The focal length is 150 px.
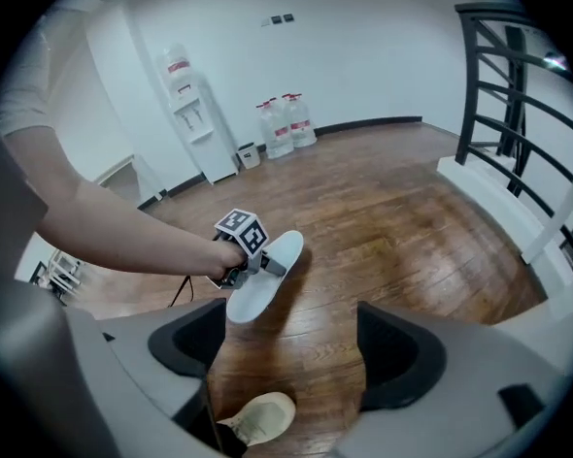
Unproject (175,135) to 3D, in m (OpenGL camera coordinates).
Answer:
(-1.237, 1.041, -1.241)

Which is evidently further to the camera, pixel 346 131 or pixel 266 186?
pixel 346 131

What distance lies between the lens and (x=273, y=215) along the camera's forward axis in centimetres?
76.3

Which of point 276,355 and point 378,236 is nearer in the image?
point 276,355

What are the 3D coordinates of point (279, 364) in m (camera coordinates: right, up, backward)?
(-0.023, -0.372, -0.314)

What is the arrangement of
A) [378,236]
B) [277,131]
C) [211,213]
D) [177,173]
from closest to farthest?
[378,236] < [211,213] < [277,131] < [177,173]

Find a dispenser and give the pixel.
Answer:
[188,108]

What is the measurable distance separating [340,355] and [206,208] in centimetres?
119.8

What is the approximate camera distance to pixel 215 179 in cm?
134.8

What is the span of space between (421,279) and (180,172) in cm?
223.0

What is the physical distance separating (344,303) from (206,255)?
15.31 inches

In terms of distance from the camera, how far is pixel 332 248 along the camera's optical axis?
20.87 inches

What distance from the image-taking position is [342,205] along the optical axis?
67.6 centimetres

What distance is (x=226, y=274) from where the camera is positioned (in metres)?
0.292

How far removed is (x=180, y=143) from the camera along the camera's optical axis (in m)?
1.306

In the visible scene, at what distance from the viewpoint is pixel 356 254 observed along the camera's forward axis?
48.4 cm

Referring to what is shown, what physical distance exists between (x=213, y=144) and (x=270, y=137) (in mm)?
537

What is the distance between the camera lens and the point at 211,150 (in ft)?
3.857
